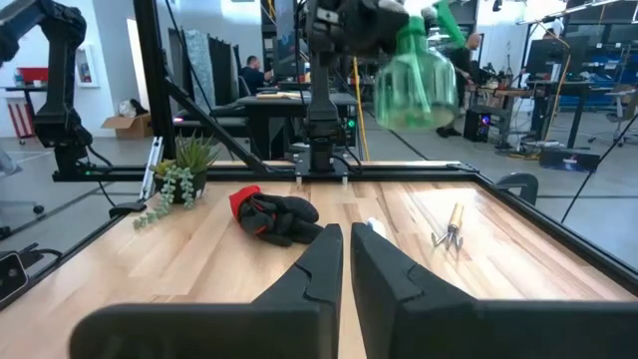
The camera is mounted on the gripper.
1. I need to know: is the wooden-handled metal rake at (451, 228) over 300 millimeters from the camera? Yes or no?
Yes
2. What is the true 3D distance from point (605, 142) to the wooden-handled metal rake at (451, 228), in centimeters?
About 576.5 centimeters.
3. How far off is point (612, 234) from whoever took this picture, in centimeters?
Roughly 229.3 centimeters.
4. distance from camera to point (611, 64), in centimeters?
Around 461.6 centimeters.
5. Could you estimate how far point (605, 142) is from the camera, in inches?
Close to 182.4 inches.
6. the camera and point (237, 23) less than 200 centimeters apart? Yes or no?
No
